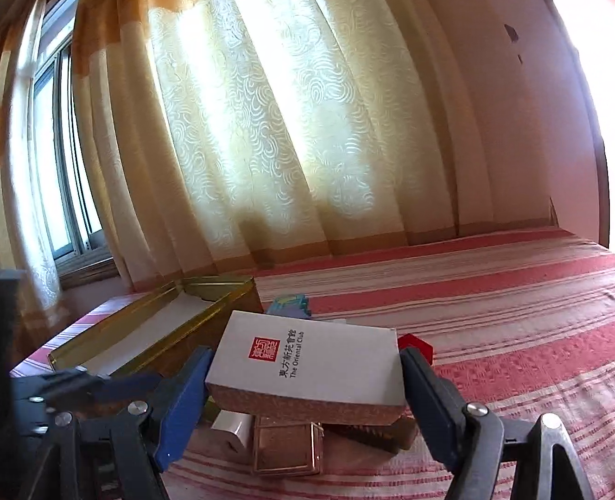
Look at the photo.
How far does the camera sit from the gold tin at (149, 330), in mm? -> 382
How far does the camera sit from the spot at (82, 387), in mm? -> 133
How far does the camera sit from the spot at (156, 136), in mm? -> 523
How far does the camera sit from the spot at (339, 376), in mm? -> 98
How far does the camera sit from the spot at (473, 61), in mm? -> 384
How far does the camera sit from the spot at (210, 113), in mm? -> 551
